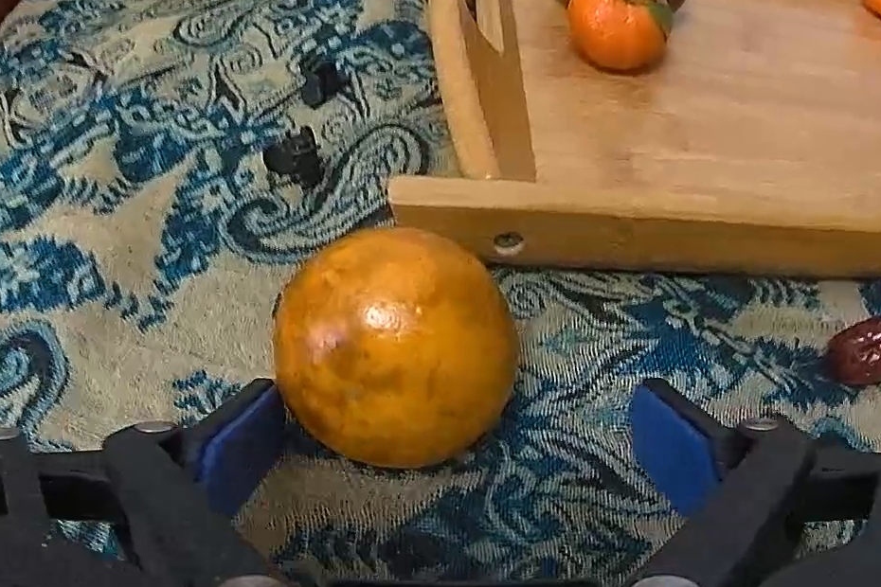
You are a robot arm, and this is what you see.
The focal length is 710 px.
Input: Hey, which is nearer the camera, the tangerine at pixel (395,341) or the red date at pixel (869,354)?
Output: tangerine
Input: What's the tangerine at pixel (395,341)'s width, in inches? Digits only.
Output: 2.0
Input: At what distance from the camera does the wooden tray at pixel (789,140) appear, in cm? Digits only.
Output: 24.9
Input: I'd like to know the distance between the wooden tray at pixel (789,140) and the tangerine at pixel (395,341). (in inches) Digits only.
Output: 7.4
